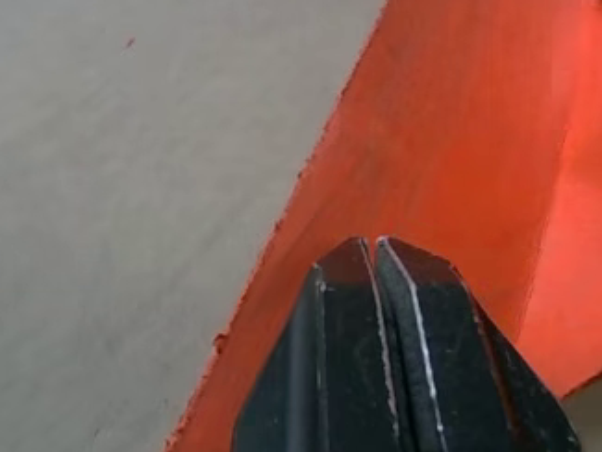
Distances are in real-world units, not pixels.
Euclidean point (567, 34)–point (358, 412):
102 mm
viewer distance to point (341, 219):
110 mm
viewer distance to point (99, 354):
95 mm
